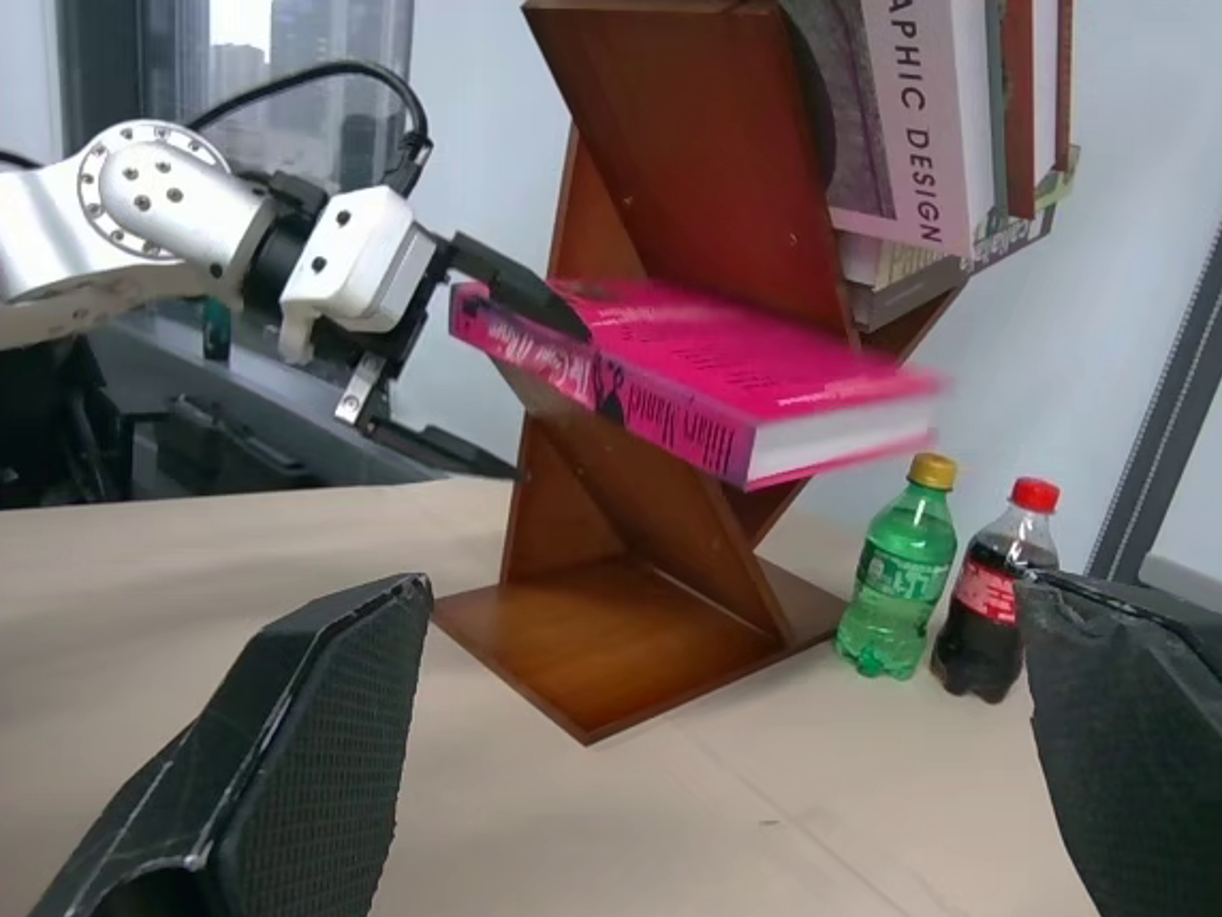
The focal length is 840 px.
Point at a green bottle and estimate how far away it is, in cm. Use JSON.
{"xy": [894, 573], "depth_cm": 55.9}
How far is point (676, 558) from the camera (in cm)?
61.6
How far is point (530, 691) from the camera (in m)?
0.489
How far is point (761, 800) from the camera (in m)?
0.443
